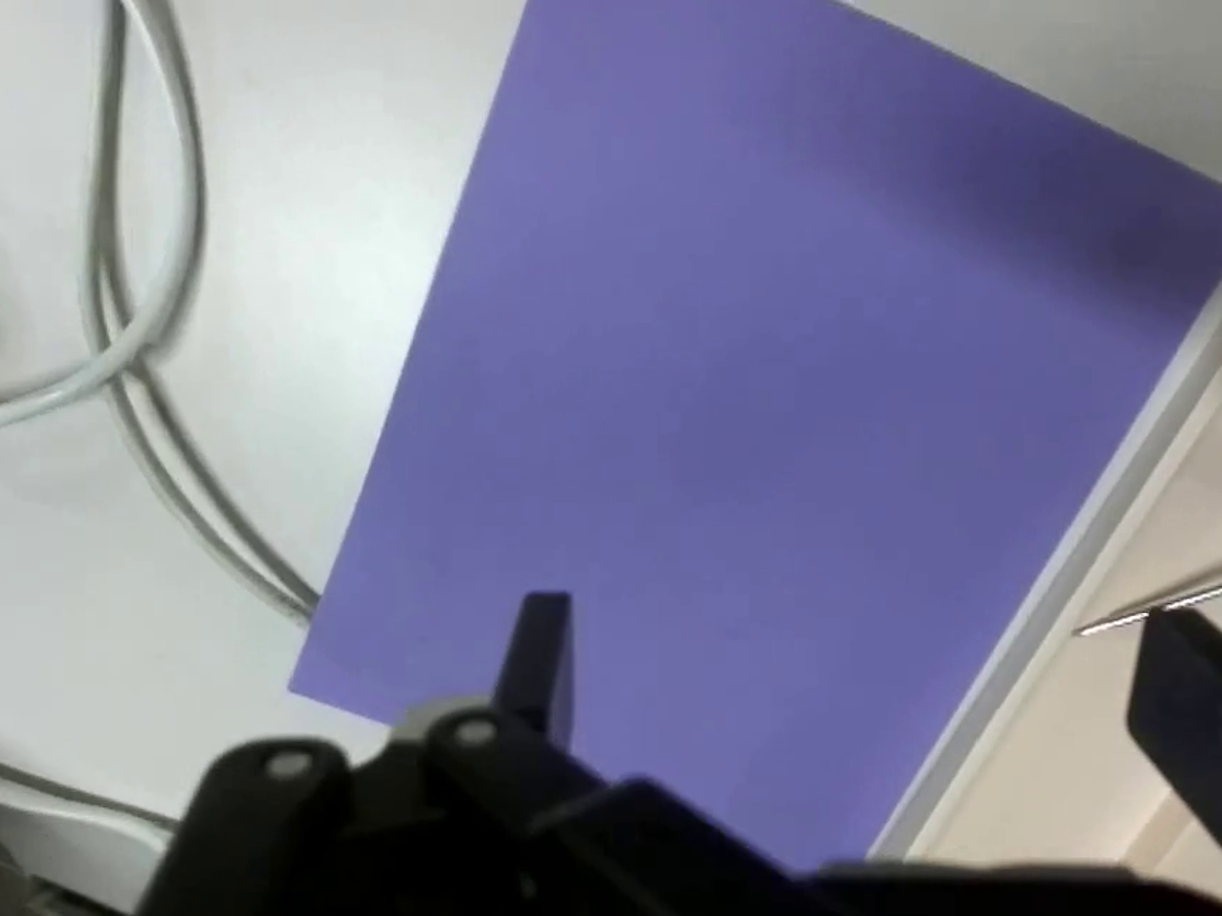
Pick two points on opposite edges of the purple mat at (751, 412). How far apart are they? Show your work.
True span ~ 26.3 cm
Edge pixels: (427, 299), (1070, 524)
Span in pixels = sqrt((1070 - 427)**2 + (524 - 299)**2) = 681 px
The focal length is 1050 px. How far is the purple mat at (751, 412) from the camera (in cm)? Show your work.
Depth = focal length * true span / span in pixels = 1050 * 26.3 / 681 = 40.6 cm
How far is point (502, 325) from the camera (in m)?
0.407
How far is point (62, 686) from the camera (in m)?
0.493
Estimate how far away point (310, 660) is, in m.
0.466
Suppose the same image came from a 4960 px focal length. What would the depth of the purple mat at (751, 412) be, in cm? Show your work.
Depth = focal length * true span / span in pixels = 4960 * 26.3 / 681 = 191.6 cm
